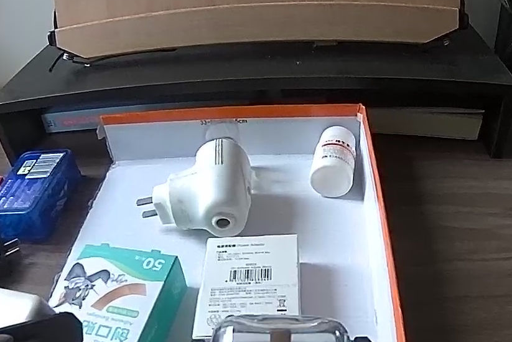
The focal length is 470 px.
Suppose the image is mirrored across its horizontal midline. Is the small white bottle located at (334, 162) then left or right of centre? right
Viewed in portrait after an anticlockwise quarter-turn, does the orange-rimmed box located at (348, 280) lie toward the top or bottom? top
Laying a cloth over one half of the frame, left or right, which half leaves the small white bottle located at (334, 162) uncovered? left
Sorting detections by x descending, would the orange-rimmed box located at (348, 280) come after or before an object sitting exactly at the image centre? before
